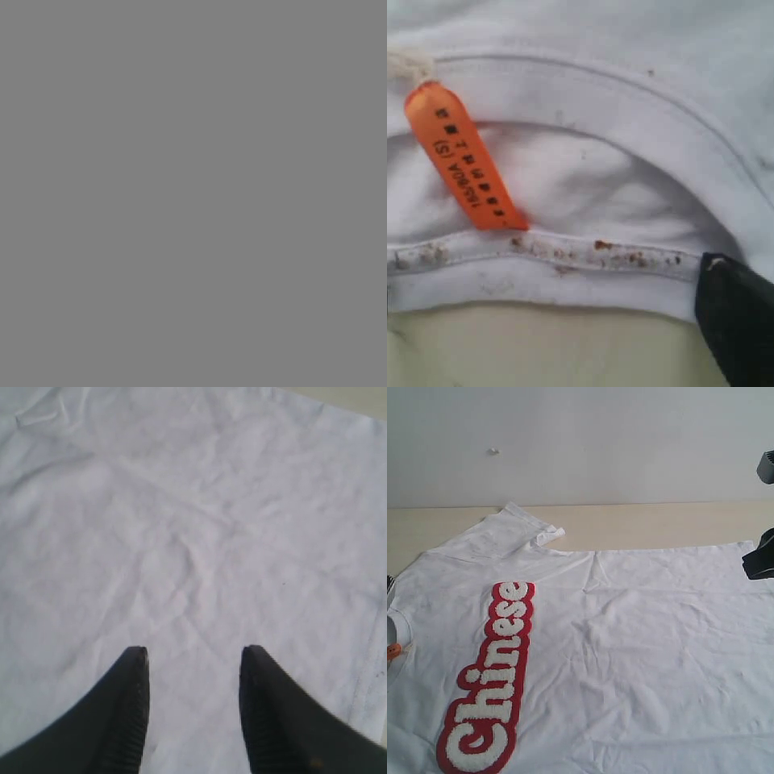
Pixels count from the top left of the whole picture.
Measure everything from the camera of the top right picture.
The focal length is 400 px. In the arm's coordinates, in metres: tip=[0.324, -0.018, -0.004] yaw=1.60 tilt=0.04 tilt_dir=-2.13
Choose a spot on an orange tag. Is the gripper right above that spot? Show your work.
Orange tag: pixel (464, 161)
Spot straight below the gripper: (545, 266)
Error right in the picture ~ -0.022 m
Error up in the picture ~ 0.038 m
Picture right, in the arm's axes = (cos(yaw), sin(yaw)) = (cos(1.60), sin(1.60)) = (-0.029, 1.000)
Picture up, in the arm's axes = (-sin(yaw), cos(yaw)) = (-1.000, -0.029)
Move = error right * picture right + error up * picture up = -0.022 * (-0.029, 1.000) + 0.038 * (-1.000, -0.029) = (-0.037, -0.023) m
Goal = tip + move = (0.324, -0.018) + (-0.037, -0.023) = (0.287, -0.041) m
Distance to move = sqrt((-0.037)**2 + (-0.023)**2) = 0.044 m
Lined up (within 0.02 m)? 0.044 >= 0.02, so no
